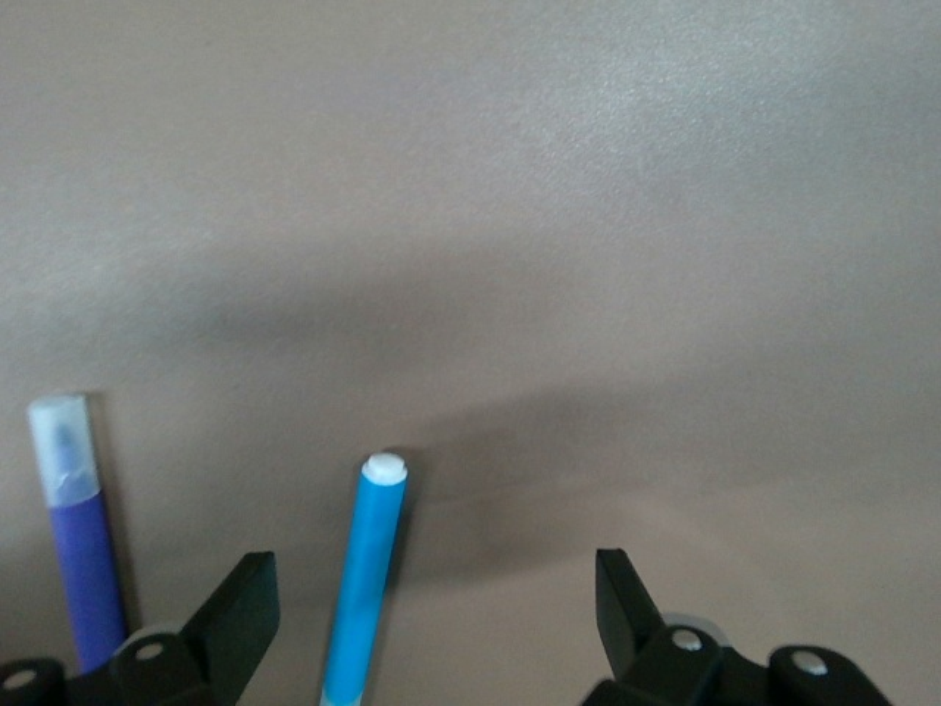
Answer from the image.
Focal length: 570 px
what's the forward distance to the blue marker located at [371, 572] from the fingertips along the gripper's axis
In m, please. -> 0.035 meters.
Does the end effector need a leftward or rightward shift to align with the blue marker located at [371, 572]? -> Left.
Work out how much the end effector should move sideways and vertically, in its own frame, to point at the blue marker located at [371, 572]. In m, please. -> 0.025 meters left; 0.021 meters down.
